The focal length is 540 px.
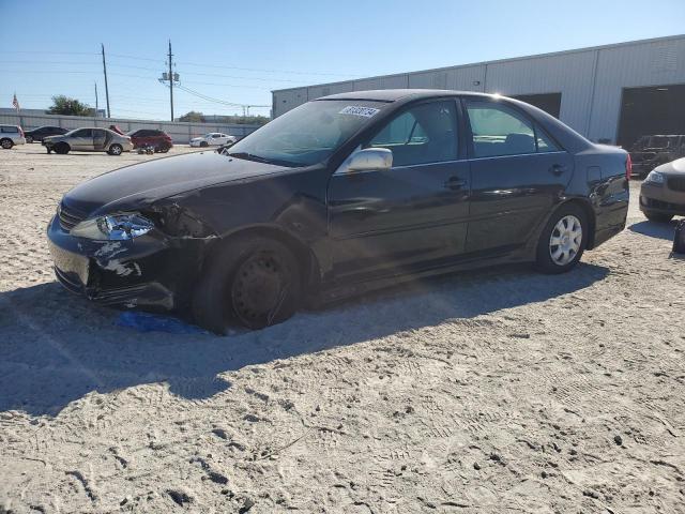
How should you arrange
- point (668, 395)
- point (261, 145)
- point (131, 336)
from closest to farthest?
point (668, 395), point (131, 336), point (261, 145)

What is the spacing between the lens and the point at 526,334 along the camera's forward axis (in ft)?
12.1

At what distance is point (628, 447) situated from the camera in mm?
2420

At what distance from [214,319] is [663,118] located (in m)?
38.8

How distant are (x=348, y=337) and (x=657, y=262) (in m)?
3.96

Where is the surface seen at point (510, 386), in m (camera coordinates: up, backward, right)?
(-0.70, -2.95, 0.91)

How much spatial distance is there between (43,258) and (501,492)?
4.62 metres

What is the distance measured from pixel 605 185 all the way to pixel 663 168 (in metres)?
3.57

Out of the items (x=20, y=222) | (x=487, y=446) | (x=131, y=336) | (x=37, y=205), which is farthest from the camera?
(x=37, y=205)

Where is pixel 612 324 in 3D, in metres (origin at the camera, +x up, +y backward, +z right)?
(-0.49, -3.89, 1.94)

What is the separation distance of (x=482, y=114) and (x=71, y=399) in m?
3.68

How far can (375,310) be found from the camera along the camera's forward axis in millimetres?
4070

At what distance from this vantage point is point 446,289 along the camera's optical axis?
15.1 ft

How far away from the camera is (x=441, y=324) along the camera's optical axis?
3.81 m

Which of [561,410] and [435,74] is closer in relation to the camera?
[561,410]

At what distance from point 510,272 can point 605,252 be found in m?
1.73

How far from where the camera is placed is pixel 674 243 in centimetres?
614

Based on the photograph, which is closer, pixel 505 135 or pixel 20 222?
pixel 505 135

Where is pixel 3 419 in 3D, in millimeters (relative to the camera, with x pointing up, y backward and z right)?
(-738, -2471, -1542)

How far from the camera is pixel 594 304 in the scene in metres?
4.34

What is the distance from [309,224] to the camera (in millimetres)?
3582

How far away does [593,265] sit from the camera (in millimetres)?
5625

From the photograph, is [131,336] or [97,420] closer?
[97,420]
